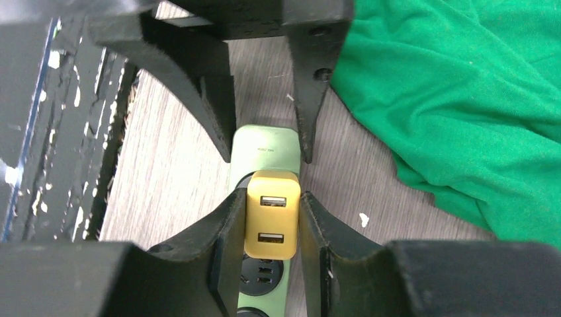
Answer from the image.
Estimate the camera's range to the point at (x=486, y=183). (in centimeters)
Around 16.8 cm.

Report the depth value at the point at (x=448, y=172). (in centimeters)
Around 17.1 cm.

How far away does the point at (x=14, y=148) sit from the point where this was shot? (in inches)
Around 8.5 in.

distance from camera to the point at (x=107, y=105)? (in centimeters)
Around 21.6 cm.

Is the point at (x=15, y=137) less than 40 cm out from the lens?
Yep.

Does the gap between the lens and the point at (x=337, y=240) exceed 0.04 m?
Yep.

